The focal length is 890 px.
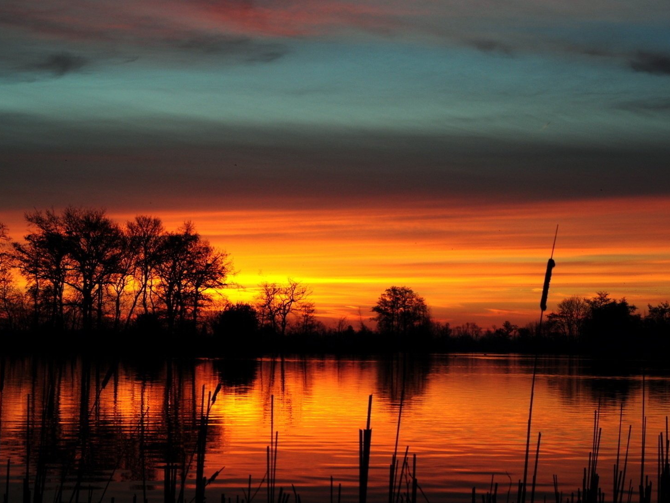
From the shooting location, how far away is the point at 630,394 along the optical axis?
136 ft

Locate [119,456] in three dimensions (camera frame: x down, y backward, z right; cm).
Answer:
(449, -1965, -473)

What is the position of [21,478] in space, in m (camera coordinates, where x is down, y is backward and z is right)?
(4.23, -16.74, -5.84)

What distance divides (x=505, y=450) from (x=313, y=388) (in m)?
21.8

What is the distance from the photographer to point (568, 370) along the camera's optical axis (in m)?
68.3

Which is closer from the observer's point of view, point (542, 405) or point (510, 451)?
point (510, 451)

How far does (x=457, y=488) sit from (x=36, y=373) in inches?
1457

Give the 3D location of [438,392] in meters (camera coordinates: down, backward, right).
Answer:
(6.52, -41.08, 4.79)

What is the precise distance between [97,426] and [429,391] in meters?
20.3

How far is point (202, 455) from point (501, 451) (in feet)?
48.4

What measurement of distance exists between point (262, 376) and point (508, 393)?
1748cm

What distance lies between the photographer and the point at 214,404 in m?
34.2

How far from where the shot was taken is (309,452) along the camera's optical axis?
68.7 ft

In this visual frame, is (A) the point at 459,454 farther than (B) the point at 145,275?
No

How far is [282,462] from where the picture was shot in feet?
64.1

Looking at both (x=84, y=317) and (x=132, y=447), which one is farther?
(x=84, y=317)

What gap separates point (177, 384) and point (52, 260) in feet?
60.2

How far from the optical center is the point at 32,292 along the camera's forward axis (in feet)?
189

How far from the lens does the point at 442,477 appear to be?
58.1ft

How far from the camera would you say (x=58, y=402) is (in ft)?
106

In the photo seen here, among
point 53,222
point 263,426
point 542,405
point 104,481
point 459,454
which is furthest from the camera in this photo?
point 53,222

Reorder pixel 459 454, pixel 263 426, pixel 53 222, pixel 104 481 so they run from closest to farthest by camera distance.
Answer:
pixel 104 481
pixel 459 454
pixel 263 426
pixel 53 222

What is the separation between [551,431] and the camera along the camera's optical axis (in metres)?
25.8
